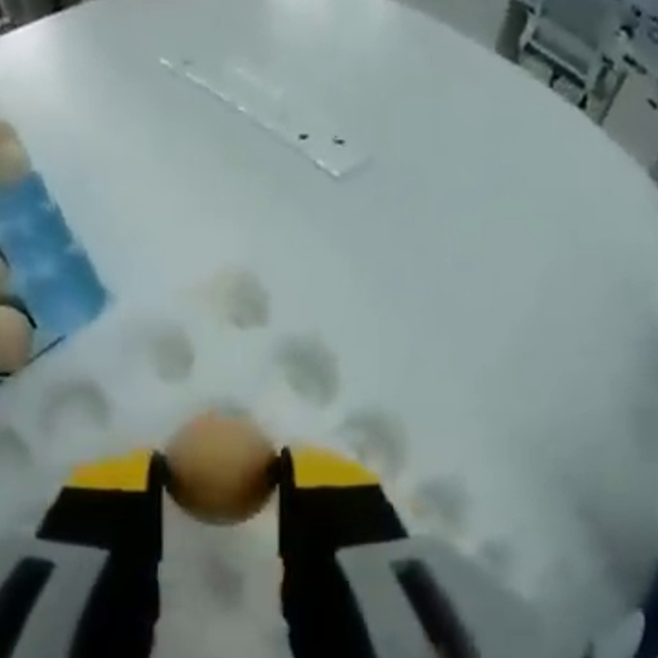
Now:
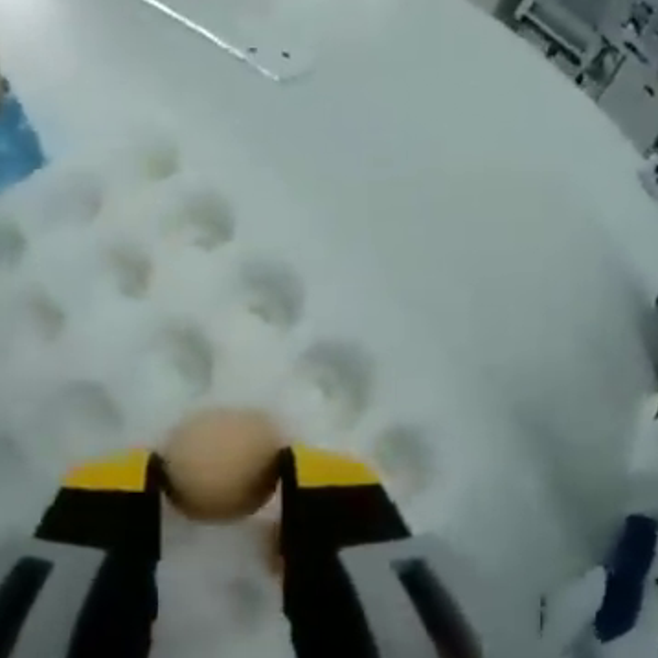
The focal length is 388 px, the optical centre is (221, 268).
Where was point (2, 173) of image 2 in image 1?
[59, 309]
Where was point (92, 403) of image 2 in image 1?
[207, 572]
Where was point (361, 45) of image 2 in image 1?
[408, 120]
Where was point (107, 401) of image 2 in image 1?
[223, 570]
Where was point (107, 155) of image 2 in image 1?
[181, 291]
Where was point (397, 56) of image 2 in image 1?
[445, 130]
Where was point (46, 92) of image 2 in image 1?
[86, 190]
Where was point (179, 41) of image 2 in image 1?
[224, 126]
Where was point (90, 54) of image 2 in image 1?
[129, 142]
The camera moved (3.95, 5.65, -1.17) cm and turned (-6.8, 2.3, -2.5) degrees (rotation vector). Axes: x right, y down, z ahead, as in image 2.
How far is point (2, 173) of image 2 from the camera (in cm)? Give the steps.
Match in image 1: (59, 309)
Lens distortion: too large to triangulate
Depth ≈ 22.1 cm
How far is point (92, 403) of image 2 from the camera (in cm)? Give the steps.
Match in image 1: (207, 572)
Lens distortion: too large to triangulate
Depth ≈ 15.6 cm
